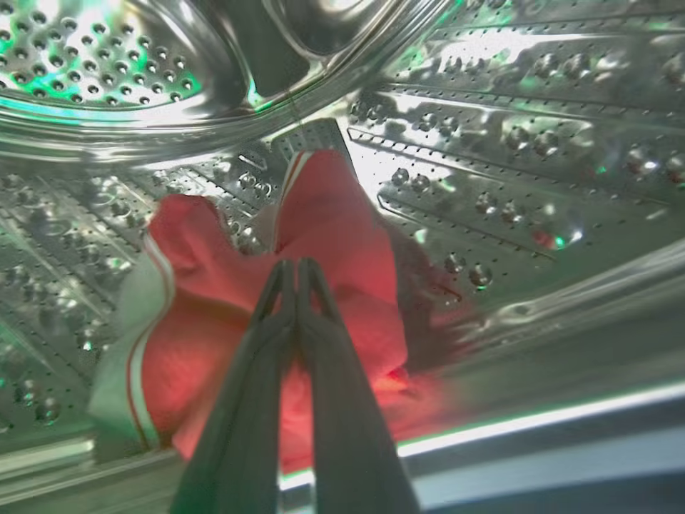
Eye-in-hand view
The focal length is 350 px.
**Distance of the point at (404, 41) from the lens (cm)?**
Roughly 29.8 cm.

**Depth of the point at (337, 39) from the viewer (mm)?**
301 mm.

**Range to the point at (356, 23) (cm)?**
29.3 cm or so.

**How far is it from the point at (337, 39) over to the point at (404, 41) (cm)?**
I get 5.7 cm.

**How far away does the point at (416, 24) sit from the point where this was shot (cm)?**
I'd say 29.0 cm.

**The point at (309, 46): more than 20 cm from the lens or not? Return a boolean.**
True

